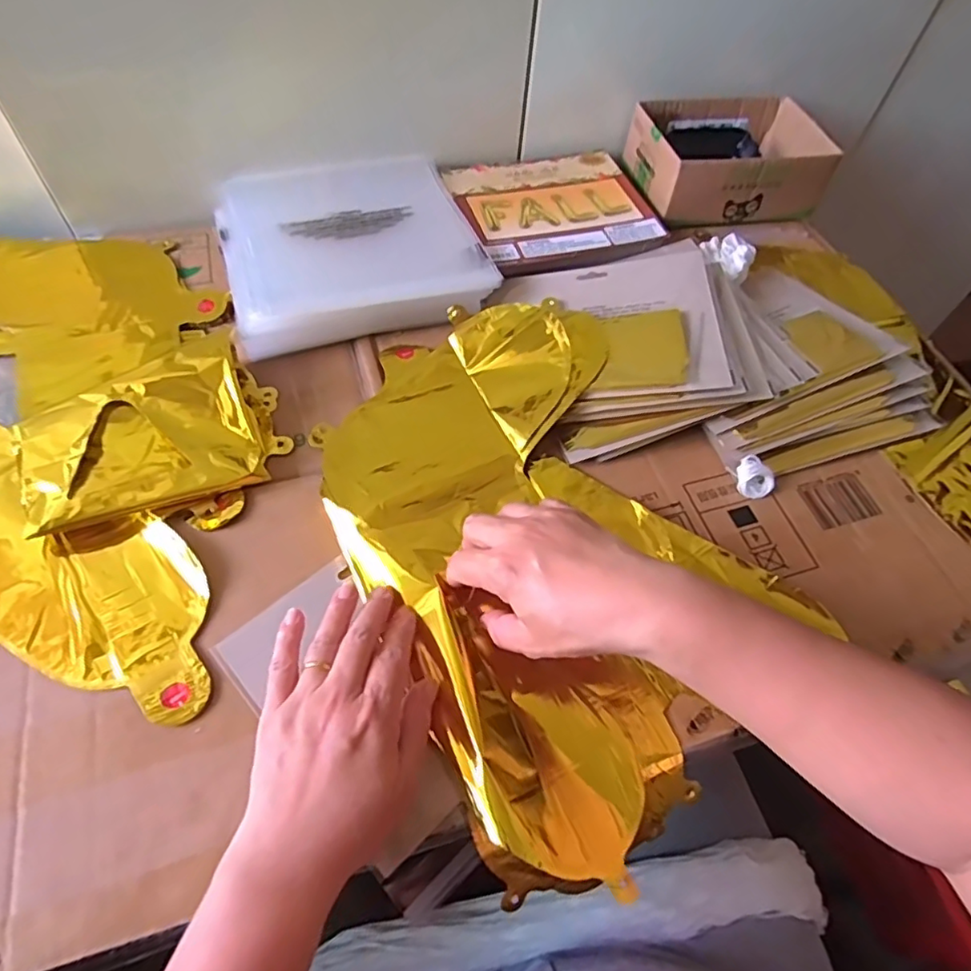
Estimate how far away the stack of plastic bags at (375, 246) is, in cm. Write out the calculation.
Edges: (236, 329), (501, 274)
True size ≈ 25.3 cm
Size in the image = √((501 − 236)² + (329 − 274)²) = 271 px
Focal length ≈ 610 px
Depth = focal length × true size / size in the image = 610 × 25.3 / 271 = 56.9 cm
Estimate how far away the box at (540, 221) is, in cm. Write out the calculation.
Edges: (441, 173), (667, 233)
True size ≈ 24.7 cm
Size in the image = √((667 − 441)² + (233 − 173)²) = 234 px
Depth = focal length × true size / size in the image = 610 × 24.7 / 234 = 64.4 cm
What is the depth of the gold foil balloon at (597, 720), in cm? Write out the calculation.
Edges: (378, 392), (696, 792)
True size ≈ 35.8 cm
Size in the image = √((696 − 378)² + (792 − 392)²) = 511 px
Depth = focal length × true size / size in the image = 610 × 35.8 / 511 = 42.7 cm
